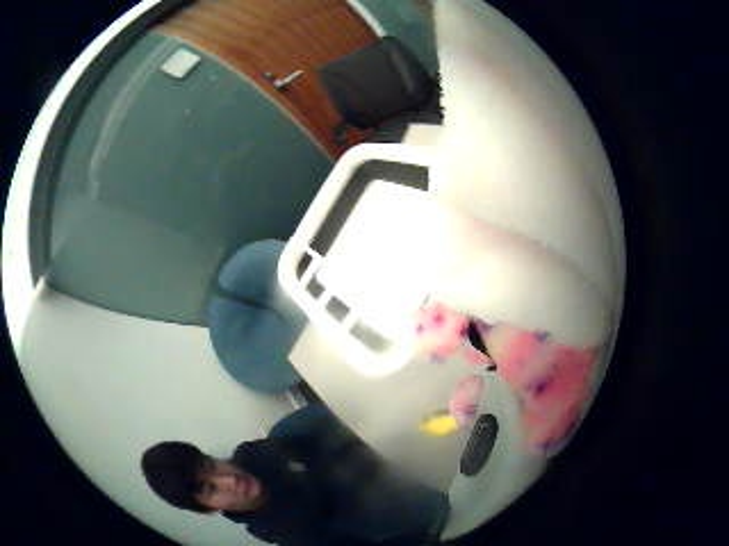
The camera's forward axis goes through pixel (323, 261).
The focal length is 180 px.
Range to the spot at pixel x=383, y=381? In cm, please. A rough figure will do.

About 32 centimeters

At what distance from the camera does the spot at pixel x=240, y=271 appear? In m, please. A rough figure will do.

About 1.02 meters

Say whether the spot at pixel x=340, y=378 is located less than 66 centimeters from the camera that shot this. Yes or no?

Yes

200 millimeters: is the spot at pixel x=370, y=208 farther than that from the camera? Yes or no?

Yes

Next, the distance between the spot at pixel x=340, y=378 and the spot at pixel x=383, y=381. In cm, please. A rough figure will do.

About 11 centimeters

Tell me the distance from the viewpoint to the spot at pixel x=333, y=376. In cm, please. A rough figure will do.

About 39 centimeters

